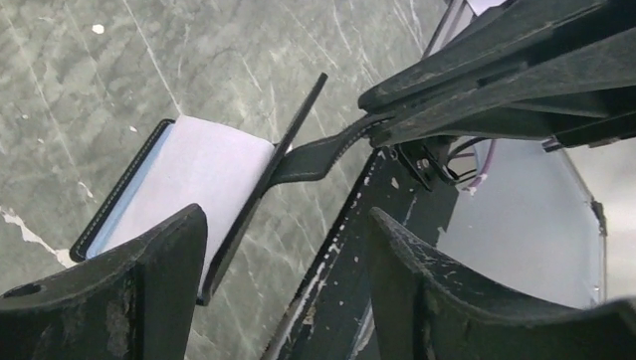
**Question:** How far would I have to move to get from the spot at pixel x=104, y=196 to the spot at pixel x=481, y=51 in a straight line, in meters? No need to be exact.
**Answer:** approximately 0.22 meters

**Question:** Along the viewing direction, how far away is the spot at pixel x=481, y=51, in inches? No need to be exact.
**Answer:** approximately 5 inches

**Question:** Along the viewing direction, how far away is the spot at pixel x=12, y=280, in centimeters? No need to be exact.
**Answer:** approximately 21 centimeters

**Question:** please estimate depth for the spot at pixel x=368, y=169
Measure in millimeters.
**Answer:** approximately 416 millimeters

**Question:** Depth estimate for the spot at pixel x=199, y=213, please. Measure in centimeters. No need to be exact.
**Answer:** approximately 14 centimeters

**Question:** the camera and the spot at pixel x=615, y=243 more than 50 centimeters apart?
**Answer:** yes

